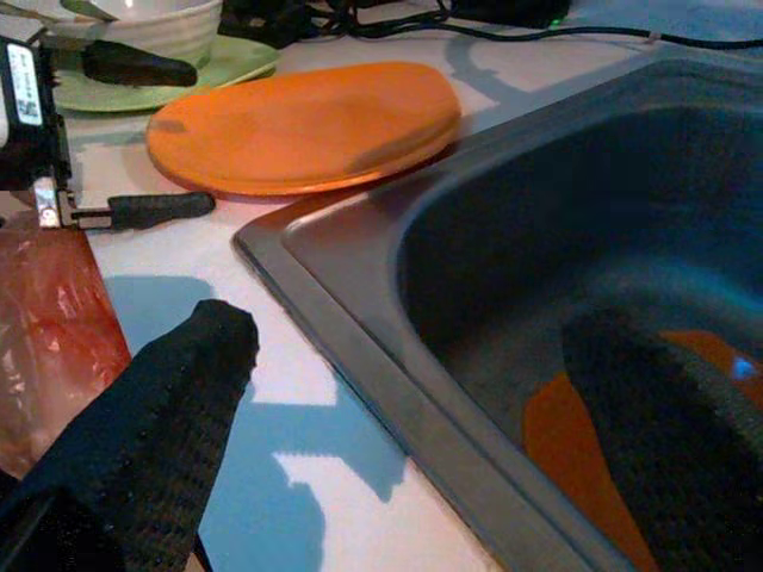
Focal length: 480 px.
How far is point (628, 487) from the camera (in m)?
0.08
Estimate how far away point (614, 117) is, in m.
0.36
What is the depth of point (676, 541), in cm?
7.0
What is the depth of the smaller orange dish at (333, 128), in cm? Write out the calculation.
Real size ~ 22.2 cm
Edges: (151, 155), (460, 111)
Size in pixels = sqrt((460 - 151)**2 + (155 - 111)**2) = 312 px
Depth = focal length * real size / size in pixels = 480 * 22.2 / 312 = 34.2 cm
